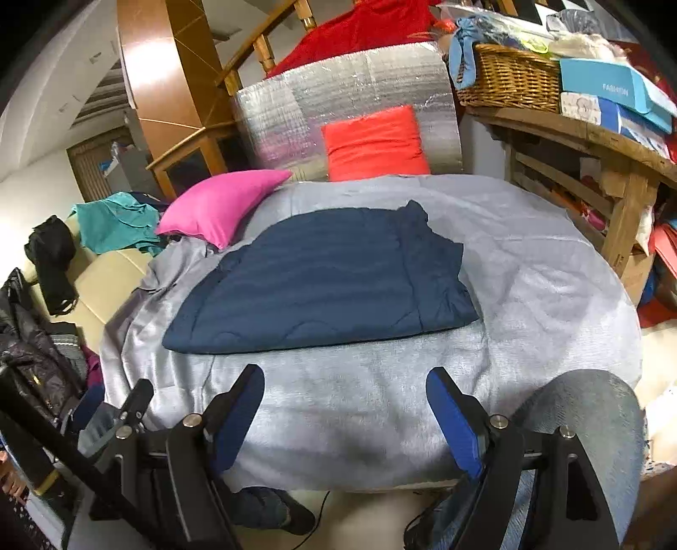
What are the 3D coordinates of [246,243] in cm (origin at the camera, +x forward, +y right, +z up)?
(71.5, -28.5, 15.6)

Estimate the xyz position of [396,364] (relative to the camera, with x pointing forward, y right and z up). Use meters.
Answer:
(0.308, 0.065, -0.082)

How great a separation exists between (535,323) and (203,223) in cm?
82.8

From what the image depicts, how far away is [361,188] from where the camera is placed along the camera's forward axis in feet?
2.722

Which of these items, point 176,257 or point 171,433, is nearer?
point 171,433

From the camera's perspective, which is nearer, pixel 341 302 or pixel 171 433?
pixel 171 433

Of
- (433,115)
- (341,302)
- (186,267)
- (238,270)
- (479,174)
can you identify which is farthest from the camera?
(479,174)

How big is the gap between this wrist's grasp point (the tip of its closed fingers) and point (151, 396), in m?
0.179

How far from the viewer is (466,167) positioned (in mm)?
1018

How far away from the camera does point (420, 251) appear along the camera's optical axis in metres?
0.356

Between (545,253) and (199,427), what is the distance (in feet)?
1.722

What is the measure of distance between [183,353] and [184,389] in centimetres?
6.6

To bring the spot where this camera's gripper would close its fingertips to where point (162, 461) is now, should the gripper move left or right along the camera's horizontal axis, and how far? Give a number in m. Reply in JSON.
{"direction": "left", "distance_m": 0.059}

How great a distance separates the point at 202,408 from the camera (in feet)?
1.084

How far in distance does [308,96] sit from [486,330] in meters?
1.163

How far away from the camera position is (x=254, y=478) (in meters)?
0.325

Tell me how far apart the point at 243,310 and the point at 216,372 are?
120mm

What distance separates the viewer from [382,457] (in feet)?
0.836

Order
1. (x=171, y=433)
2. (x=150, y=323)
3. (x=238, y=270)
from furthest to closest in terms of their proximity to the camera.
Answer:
(x=150, y=323) > (x=238, y=270) > (x=171, y=433)

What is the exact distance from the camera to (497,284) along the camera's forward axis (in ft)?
1.113

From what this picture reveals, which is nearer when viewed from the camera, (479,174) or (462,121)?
(462,121)

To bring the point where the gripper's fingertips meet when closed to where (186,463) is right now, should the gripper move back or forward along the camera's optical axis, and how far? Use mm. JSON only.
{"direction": "back", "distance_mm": 78}

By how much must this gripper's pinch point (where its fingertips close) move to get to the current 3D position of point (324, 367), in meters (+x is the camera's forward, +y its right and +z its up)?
(0.204, -0.026, -0.056)

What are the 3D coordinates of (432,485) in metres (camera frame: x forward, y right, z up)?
(0.261, 0.117, -0.247)

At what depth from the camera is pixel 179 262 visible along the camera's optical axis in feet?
2.459

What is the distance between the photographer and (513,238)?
0.422 metres

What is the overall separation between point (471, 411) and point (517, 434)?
20 millimetres
